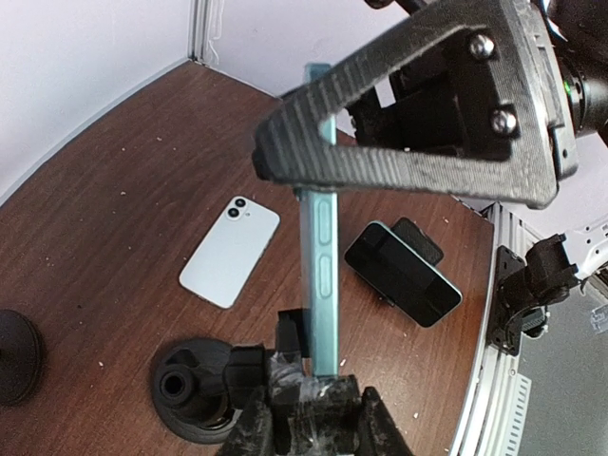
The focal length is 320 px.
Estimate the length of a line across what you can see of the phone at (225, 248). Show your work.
Physical span: about 7.2 cm
Edge pixels: (205, 236), (255, 265)
Apparent span = sqrt((255 - 205)^2 + (265 - 236)^2) = 58 px
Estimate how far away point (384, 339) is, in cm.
37.8
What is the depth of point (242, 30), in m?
0.548
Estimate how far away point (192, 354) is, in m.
0.304
